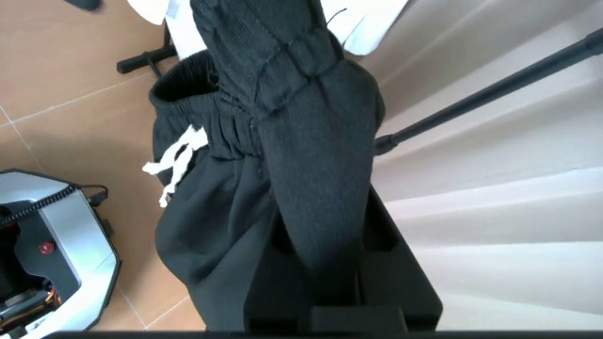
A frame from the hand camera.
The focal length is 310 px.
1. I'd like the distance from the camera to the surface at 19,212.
75.9 centimeters
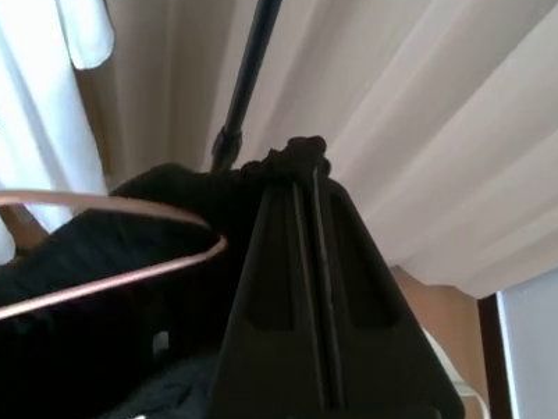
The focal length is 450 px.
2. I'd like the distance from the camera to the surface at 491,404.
135.0 centimeters
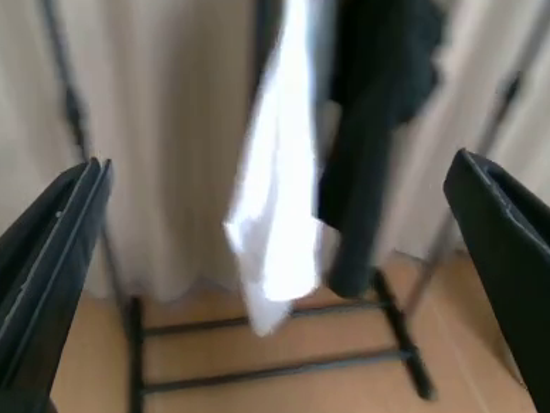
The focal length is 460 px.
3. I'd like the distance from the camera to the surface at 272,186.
56.7 centimeters
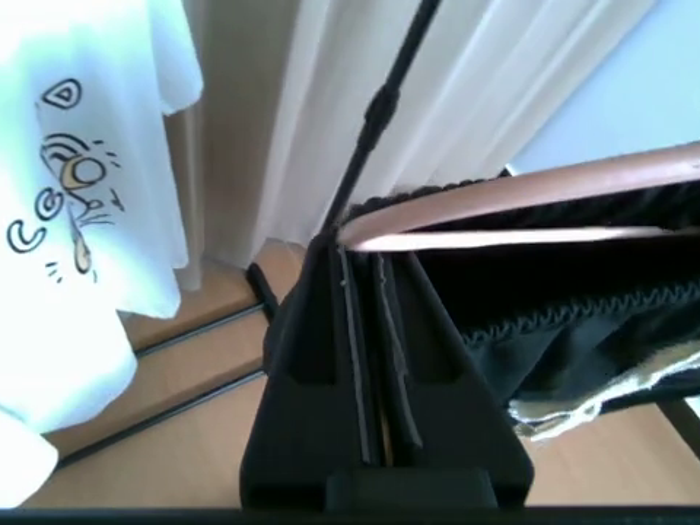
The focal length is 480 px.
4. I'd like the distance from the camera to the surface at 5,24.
29.4 centimeters
